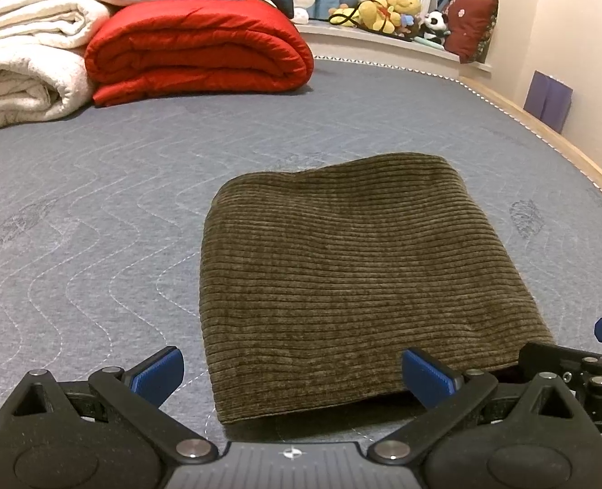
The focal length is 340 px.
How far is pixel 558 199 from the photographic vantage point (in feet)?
1.785

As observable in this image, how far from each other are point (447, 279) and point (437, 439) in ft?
0.726

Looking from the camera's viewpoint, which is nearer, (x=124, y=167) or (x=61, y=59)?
(x=124, y=167)

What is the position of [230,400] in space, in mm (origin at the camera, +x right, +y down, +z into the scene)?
(-41, 90, 178)

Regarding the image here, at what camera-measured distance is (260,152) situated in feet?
1.735

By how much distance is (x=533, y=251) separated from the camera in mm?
388

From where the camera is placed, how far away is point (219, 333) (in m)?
0.195

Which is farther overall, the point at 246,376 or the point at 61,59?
the point at 61,59

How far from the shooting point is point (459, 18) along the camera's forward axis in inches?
50.02

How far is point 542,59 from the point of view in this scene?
3.939 ft

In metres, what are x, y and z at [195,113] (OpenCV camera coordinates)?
(-0.229, -0.290, 0.681)

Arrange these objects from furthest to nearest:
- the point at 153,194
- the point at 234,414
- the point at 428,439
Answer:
the point at 153,194, the point at 234,414, the point at 428,439

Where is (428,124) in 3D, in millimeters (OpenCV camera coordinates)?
(314, -302, 762)

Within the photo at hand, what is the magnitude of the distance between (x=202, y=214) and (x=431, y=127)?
0.611 metres

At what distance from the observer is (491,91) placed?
121.6 centimetres

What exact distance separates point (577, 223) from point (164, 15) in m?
0.993

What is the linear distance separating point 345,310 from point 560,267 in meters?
0.357

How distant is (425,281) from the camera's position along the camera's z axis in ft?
0.851

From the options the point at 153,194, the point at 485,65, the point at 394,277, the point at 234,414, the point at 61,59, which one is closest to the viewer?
the point at 234,414

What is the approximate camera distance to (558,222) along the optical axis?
0.468m

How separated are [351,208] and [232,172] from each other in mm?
226

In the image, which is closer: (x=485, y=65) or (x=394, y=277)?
(x=394, y=277)

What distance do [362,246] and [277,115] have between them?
50.6 centimetres
